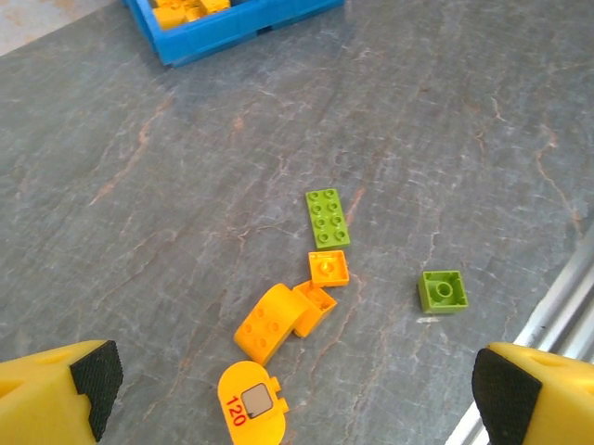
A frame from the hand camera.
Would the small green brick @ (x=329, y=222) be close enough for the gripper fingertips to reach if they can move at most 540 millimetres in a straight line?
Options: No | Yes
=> Yes
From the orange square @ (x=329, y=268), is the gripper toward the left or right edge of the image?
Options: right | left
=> left
